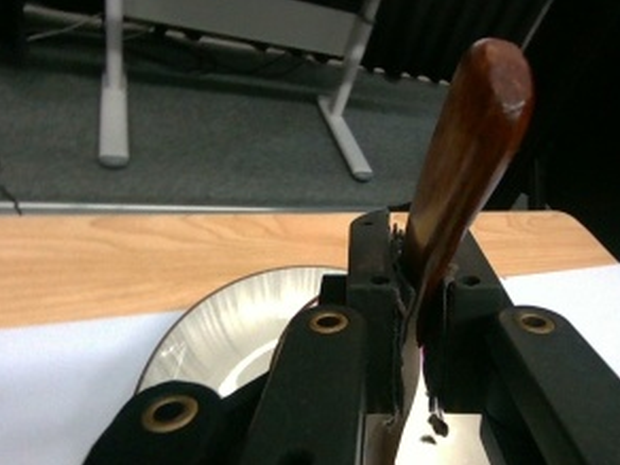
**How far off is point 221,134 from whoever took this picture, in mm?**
1523mm

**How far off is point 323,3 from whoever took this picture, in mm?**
1655mm

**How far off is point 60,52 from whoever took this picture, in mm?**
1631mm

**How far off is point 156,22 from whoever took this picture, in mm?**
1440mm

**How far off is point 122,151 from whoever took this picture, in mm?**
1284mm

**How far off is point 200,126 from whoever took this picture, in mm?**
1533mm

